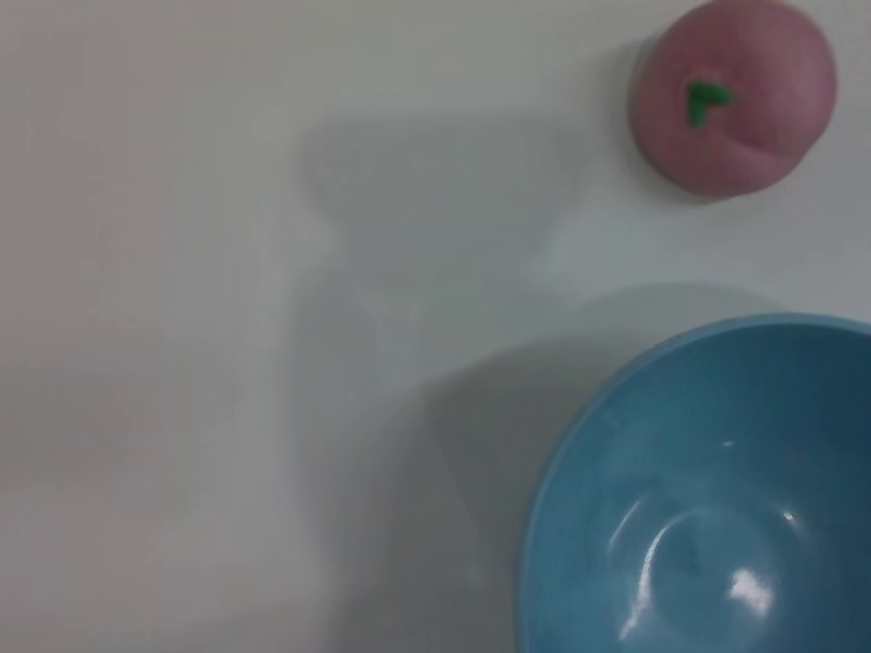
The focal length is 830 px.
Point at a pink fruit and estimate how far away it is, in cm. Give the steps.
Location: (736, 89)
Edge pixels: (662, 38), (806, 151)
Span in the image = √((806 - 662)² + (151 - 38)²) = 183 px
Real span ≈ 6.1 cm
Depth = focal length × real span / span in the image = 830 × 6.1 / 183 = 27.7 cm
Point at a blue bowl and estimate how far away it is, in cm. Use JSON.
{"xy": [700, 524], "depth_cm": 27.2}
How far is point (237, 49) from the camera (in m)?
0.314
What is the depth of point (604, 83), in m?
0.310
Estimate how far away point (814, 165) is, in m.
0.302
